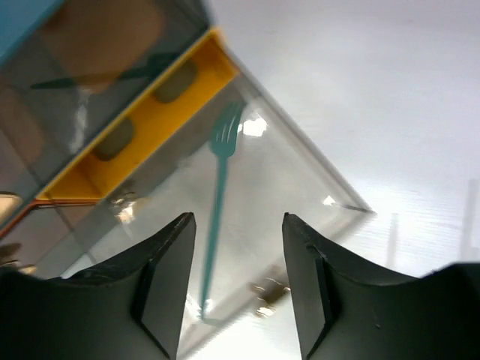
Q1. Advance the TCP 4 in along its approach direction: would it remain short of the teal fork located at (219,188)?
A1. Yes.

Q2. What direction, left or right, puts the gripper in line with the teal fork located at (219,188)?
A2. Left.

